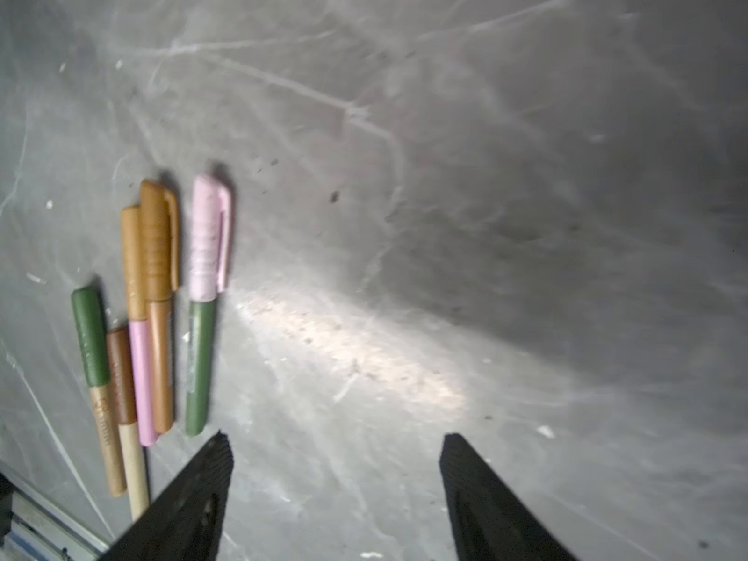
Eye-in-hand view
gripper tip distance to the pink cap at [209, 237] (mm) = 103
